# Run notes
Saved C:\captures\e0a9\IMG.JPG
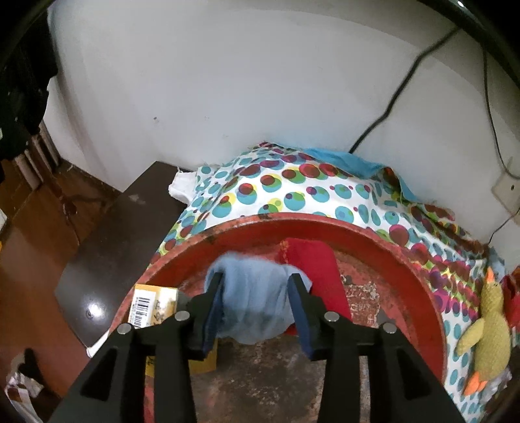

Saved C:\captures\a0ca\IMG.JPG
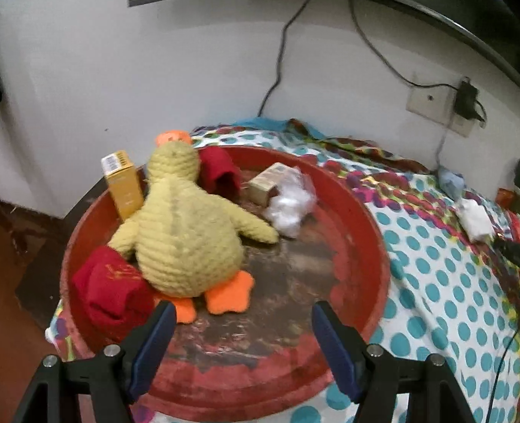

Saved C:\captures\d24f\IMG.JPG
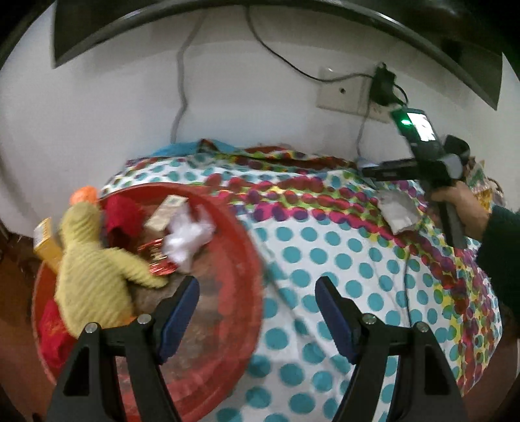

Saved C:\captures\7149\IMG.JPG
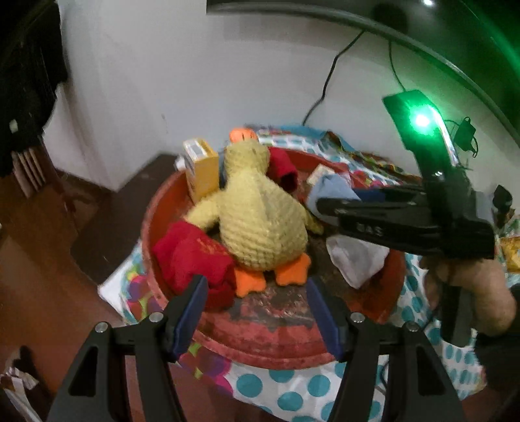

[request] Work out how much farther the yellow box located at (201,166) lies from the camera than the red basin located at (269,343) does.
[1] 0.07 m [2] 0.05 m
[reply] 2
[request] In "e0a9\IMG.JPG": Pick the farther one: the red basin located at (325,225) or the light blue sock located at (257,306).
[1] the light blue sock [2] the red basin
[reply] 2
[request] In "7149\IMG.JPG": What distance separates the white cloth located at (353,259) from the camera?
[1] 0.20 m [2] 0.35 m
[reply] 1
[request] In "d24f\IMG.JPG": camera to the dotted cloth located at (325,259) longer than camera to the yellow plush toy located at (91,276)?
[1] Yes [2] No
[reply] 1
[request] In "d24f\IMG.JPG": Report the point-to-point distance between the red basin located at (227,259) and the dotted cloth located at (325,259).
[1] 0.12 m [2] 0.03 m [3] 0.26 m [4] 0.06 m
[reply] 1
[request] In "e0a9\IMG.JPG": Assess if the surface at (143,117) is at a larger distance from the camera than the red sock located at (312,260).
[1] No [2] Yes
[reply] 2
